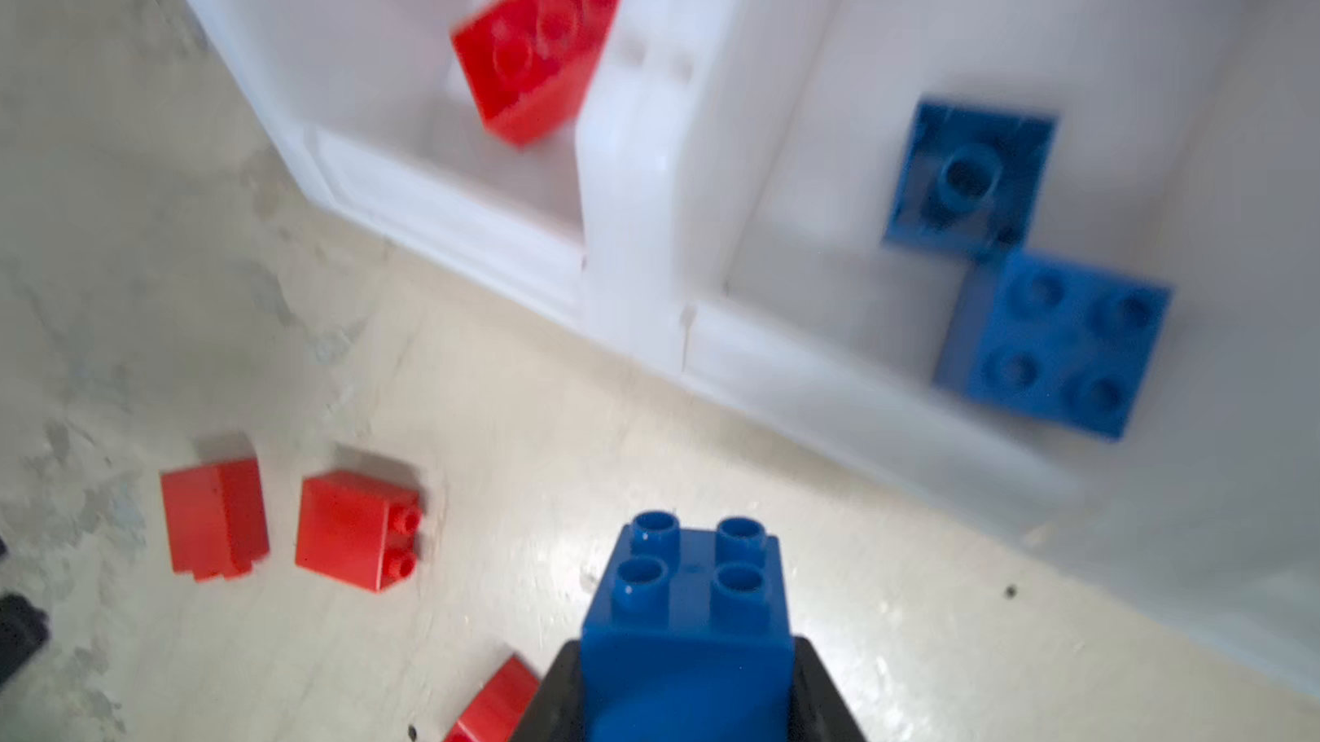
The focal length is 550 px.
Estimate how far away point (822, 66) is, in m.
0.163
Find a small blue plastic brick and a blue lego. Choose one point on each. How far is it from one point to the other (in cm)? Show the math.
Small blue plastic brick: at (686, 634), depth: about 8.1 cm
Blue lego: at (973, 169), depth: about 13.6 cm
Offset in the image plane: about 10.9 cm
Depth offset = 13.6 - 8.1 = 5.5 cm
Distance = sqrt(offset in the image plane^2 + depth offset^2) = sqrt(10.9^2 + 5.5^2) = 12.2 cm
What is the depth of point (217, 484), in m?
0.215
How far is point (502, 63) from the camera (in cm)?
16.7
